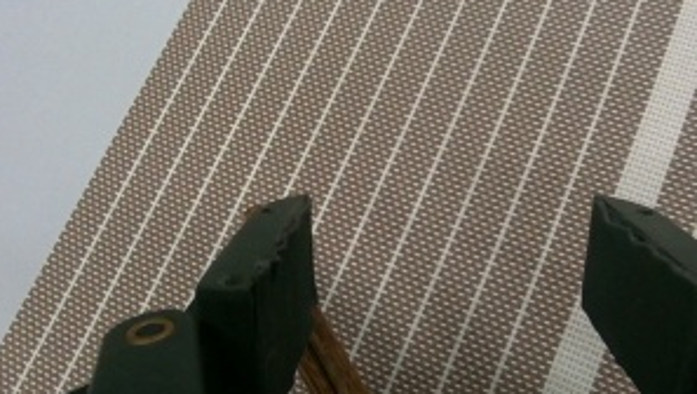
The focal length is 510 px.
For this image, is the camera closer to the spot at pixel x=404, y=184 or not, when compared with the spot at pixel x=144, y=17?
Yes.
Next, the distance between the spot at pixel x=404, y=184 and the striped placemat at x=496, y=99.
1.5 in.
Which lies at the greater depth: the spot at pixel x=531, y=352 or the spot at pixel x=31, y=350?
The spot at pixel x=31, y=350.
